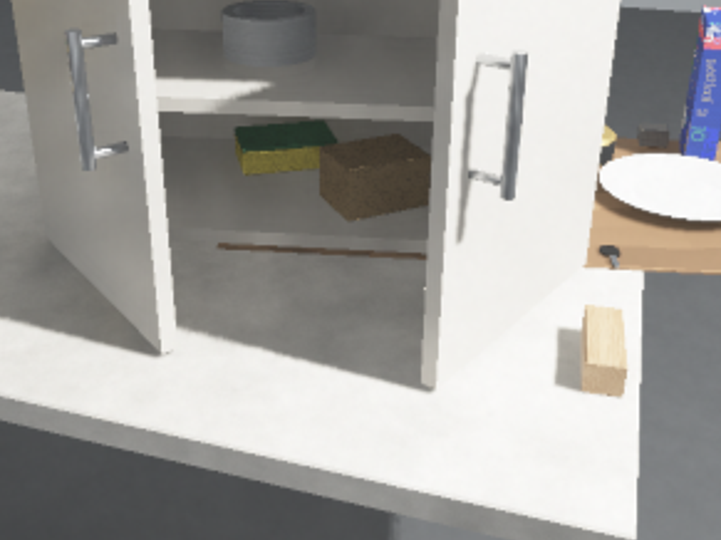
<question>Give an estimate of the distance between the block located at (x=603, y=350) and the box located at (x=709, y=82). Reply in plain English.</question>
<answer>Between the block located at (x=603, y=350) and the box located at (x=709, y=82), the distance is 48.0 cm.</answer>
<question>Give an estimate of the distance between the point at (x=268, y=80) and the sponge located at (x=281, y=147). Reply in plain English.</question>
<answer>Between the point at (x=268, y=80) and the sponge located at (x=281, y=147), the distance is 13.7 cm.</answer>
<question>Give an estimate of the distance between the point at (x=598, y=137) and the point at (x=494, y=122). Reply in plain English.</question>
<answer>Between the point at (x=598, y=137) and the point at (x=494, y=122), the distance is 20.0 cm.</answer>
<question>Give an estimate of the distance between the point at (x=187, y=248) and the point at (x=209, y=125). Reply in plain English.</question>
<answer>Between the point at (x=187, y=248) and the point at (x=209, y=125), the distance is 26.5 cm.</answer>
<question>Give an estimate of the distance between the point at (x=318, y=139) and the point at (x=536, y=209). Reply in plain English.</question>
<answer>Between the point at (x=318, y=139) and the point at (x=536, y=209), the distance is 35.5 cm.</answer>
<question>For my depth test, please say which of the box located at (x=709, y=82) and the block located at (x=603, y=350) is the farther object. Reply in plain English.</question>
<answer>Out of the box located at (x=709, y=82) and the block located at (x=603, y=350), the one further from the camera is the box.</answer>
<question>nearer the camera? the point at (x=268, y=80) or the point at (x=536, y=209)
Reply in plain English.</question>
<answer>The point at (x=268, y=80) and the point at (x=536, y=209) differ in depth, and the closer of them is the point at (x=536, y=209).</answer>
